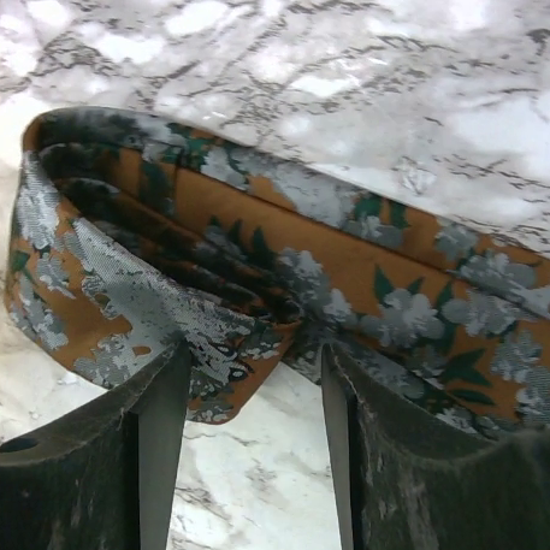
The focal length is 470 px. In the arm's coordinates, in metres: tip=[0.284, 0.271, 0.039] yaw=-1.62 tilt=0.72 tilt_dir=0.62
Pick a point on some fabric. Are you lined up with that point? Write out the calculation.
Fabric: at (159, 231)
Where the gripper would land, going straight down: (258, 354)
Gap right in the picture ≈ -0.043 m
Gap up in the picture ≈ 0.034 m
Picture right, in the arm's axes = (cos(yaw), sin(yaw)) = (cos(-1.62), sin(-1.62)) = (-0.049, -0.999)
Picture up, in the arm's axes = (-sin(yaw), cos(yaw)) = (0.999, -0.049)
Move = gap right × picture right + gap up × picture up = -0.043 × (-0.049, -0.999) + 0.034 × (0.999, -0.049) = (0.036, 0.041) m
New position = tip + move = (0.284, 0.271) + (0.036, 0.041) = (0.320, 0.312) m
Length of the move = √(0.036² + 0.041²) = 0.055 m
Lined up (within 0.02 m)? 0.055 ≥ 0.02, so no
